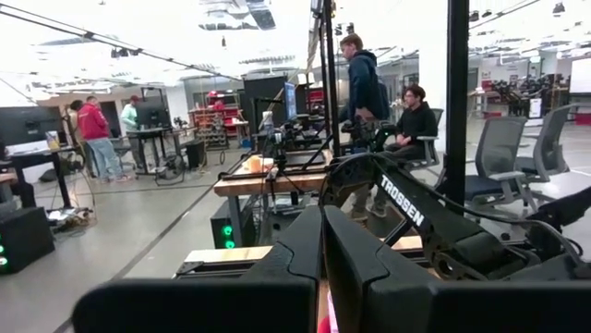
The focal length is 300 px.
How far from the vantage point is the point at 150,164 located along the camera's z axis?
5.720 meters

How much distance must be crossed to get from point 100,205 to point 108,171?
0.867 m

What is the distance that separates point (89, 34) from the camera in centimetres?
394.4

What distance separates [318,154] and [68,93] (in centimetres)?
459.4

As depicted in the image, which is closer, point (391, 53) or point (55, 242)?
point (55, 242)

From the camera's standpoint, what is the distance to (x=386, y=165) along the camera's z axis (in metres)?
0.472

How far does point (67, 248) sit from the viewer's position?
3093 millimetres

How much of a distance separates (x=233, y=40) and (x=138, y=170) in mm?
3005

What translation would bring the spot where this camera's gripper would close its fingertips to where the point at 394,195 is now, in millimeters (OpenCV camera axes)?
(132, 20, 328)

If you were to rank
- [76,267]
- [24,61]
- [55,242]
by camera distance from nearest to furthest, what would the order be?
[76,267]
[55,242]
[24,61]

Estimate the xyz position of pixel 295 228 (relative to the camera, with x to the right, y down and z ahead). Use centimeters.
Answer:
(0.0, 1.7, 8.5)

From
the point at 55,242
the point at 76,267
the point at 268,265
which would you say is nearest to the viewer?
the point at 268,265

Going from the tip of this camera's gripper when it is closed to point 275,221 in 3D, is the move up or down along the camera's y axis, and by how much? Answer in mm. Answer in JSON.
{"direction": "down", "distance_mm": 450}

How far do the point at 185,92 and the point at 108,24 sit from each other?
5.929 ft

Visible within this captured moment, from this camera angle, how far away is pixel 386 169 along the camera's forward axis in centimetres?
46.7

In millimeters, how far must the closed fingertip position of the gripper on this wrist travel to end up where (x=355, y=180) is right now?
417

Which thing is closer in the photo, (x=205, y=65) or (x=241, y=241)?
(x=241, y=241)

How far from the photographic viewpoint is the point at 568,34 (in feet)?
15.108

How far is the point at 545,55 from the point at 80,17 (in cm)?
681.5

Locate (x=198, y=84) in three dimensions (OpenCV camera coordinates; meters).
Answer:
(-1.899, -1.608, 5.692)

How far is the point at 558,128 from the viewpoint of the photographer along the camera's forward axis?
260.0 centimetres

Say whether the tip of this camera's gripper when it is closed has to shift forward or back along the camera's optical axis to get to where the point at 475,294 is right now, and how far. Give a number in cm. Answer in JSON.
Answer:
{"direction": "back", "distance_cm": 7.5}

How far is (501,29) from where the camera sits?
4.811 m

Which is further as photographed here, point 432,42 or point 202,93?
point 202,93

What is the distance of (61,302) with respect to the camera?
7.217 ft

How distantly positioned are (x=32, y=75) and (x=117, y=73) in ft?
3.696

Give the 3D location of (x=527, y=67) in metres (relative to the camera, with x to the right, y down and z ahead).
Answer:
(3.792, -1.677, 4.869)
